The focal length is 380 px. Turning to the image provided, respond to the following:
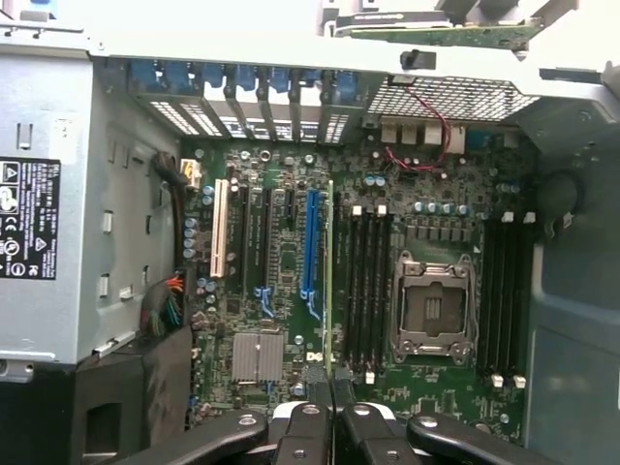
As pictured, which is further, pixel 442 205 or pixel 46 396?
pixel 442 205

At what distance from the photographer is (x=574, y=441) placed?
29.0cm

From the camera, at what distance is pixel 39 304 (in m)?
0.202

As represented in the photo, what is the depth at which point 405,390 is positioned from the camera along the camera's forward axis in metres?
0.352

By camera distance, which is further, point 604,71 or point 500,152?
point 500,152

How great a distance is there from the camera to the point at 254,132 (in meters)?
0.324

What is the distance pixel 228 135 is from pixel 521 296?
30.8 centimetres

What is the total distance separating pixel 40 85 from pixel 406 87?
21.2 centimetres

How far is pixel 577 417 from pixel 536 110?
0.766 ft

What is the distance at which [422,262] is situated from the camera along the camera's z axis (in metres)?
0.351

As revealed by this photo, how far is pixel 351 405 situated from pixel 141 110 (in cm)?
24.0

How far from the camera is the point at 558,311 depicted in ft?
1.043

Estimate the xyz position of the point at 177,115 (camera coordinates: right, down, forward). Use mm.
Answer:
(-98, -90, 283)

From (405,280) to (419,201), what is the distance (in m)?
0.074

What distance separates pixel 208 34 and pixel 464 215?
10.43 inches

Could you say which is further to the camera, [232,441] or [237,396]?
[237,396]

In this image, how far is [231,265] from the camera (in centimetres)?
35.0

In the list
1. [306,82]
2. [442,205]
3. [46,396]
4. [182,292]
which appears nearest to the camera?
[46,396]

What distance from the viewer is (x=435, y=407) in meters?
0.353

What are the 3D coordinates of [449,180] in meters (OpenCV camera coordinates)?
(0.130, -0.052, 0.354)

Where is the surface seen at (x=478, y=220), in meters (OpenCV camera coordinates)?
(0.157, -0.015, 0.353)

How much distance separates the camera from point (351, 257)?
0.351 meters

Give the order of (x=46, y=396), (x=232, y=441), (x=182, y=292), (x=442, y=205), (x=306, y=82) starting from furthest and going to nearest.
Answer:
(x=442, y=205), (x=182, y=292), (x=306, y=82), (x=46, y=396), (x=232, y=441)
